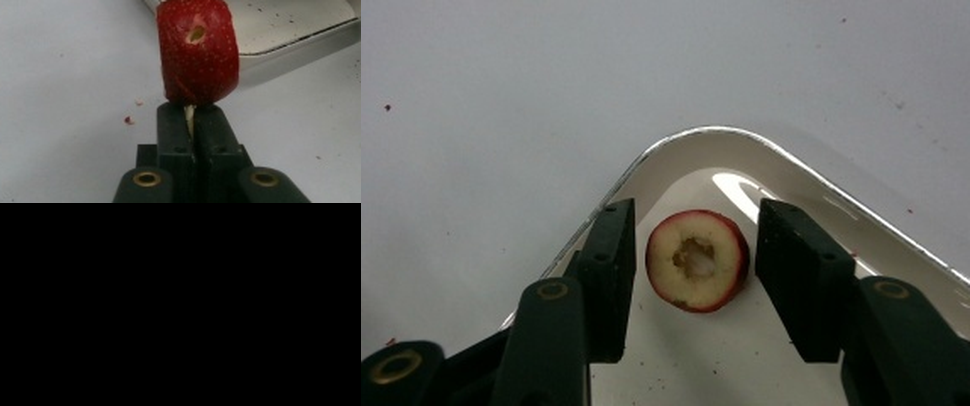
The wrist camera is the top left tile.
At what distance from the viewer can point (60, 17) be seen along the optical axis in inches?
6.72

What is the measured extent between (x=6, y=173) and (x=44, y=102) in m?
0.034

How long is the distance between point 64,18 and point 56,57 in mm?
29

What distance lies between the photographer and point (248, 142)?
0.486ft

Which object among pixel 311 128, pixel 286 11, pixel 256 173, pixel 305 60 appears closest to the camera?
pixel 256 173

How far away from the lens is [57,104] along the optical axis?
138mm

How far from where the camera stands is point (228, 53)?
0.293 feet

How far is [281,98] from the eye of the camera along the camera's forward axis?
169 mm

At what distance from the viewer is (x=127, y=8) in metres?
0.186

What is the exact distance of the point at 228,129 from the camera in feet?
0.280

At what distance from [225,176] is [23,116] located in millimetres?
94

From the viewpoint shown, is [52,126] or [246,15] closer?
[52,126]

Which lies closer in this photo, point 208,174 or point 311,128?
point 208,174

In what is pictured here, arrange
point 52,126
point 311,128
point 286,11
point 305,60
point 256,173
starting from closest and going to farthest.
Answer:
point 256,173, point 52,126, point 311,128, point 305,60, point 286,11

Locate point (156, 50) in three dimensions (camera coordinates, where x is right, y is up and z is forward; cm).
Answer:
(-1.3, 2.7, 17.1)

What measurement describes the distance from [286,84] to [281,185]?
0.116 m

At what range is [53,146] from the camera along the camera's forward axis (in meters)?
0.126

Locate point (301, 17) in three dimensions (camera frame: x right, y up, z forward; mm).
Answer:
(75, 53, 212)

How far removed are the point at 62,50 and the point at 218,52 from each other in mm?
97

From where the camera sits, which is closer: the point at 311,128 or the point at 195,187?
the point at 195,187

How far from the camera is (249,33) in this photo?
191 millimetres

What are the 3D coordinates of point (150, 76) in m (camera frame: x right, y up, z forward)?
(-0.015, 0.012, 0.159)

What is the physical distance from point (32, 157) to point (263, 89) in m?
0.114
